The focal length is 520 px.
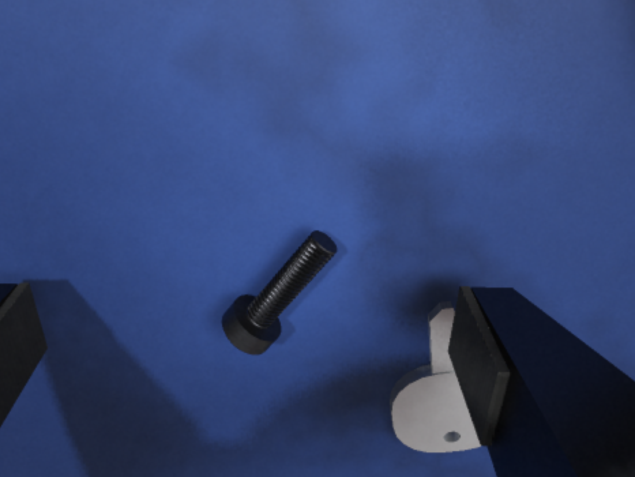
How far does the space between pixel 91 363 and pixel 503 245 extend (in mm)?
93

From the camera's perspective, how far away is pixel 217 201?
0.10 m

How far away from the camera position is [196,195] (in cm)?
9.6

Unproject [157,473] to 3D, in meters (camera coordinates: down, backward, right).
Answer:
(0.062, -0.142, -0.043)

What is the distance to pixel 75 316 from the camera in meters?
0.11

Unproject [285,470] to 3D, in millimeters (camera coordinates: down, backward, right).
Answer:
(61, -142, -9)

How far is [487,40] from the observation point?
82mm

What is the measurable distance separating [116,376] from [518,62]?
107mm

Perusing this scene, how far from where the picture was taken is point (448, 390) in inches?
4.81

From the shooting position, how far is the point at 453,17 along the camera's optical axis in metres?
0.08

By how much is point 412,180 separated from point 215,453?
89mm

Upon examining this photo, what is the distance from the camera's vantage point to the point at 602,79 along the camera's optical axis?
0.285 feet

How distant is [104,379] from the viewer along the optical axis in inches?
4.80
